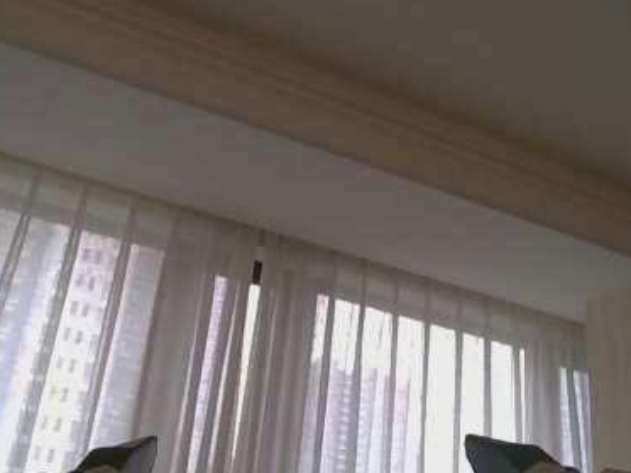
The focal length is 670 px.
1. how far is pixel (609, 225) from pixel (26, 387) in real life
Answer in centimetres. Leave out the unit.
221.8
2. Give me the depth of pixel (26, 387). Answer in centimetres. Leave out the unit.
229.3
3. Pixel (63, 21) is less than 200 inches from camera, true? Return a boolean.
True
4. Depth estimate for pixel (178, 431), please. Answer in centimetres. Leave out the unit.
247.9
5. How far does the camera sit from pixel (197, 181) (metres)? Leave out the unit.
2.466
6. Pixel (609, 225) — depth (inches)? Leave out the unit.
100.4
